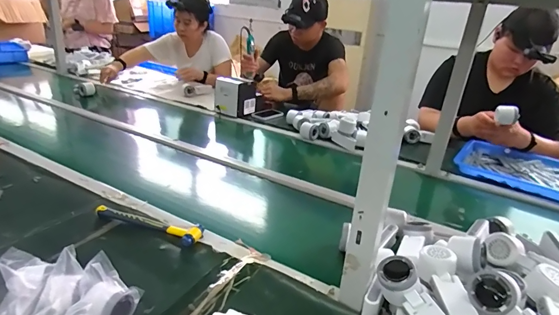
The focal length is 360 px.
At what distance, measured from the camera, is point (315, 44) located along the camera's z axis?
5.874ft

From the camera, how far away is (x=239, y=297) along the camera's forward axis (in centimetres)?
59.8

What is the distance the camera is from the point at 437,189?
113.4 centimetres

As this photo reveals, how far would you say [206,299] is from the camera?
0.591m

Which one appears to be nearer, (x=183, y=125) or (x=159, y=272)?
(x=159, y=272)

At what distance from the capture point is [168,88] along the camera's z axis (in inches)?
75.89

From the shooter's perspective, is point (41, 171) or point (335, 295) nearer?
point (335, 295)

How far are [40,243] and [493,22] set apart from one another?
65.44 inches

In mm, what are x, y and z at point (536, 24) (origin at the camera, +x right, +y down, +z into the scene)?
(925, -479, 1310)

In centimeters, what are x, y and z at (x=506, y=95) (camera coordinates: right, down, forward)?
(93.0, -25.3, 149.0)

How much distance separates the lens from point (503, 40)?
4.572 ft

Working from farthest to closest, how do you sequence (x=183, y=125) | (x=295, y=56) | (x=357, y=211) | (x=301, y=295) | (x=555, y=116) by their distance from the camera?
(x=183, y=125), (x=295, y=56), (x=555, y=116), (x=301, y=295), (x=357, y=211)

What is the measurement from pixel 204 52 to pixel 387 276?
174.5cm

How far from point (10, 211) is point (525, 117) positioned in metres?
1.731

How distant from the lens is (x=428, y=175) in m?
1.131

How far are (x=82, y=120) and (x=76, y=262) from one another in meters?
1.036

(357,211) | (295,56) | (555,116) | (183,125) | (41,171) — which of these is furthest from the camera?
(183,125)

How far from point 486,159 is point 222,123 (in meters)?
1.021

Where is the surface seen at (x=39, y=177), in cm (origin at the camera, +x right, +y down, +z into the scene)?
(-62.2, 5.2, 94.0)

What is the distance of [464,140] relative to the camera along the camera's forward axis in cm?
136.9

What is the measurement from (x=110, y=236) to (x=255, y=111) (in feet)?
3.175

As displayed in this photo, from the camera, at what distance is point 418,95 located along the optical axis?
1635mm

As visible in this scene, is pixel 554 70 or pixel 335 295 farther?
pixel 554 70
